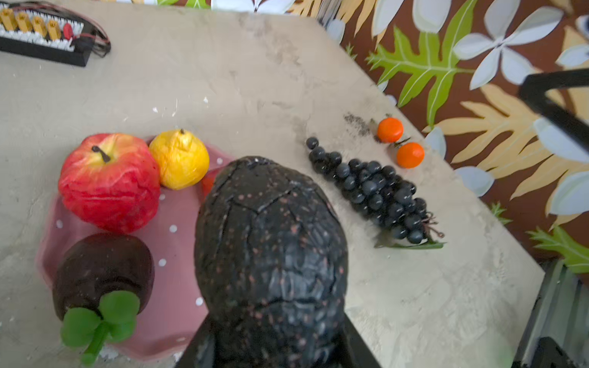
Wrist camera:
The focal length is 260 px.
Query: In terms of distance to the camera, which is greater: the red apple seen at 108,182 or the dark avocado seen at 269,273?
(A) the dark avocado
(B) the red apple
Result: B
Query: Is the flat leaf seen at 416,245 nearer the camera than the dark purple fruit seen at 102,269, or is it the reverse?
(A) the dark purple fruit
(B) the flat leaf
Result: A
Query: Distance of the spot at 314,276 from the lens?
(A) 1.8 centimetres
(B) 3.6 centimetres
(C) 7.3 centimetres
Result: C
Query: Which is farther from the spot the photo was taken from, the spot at 171,109 or the spot at 272,290?
(A) the spot at 272,290
(B) the spot at 171,109
Result: B
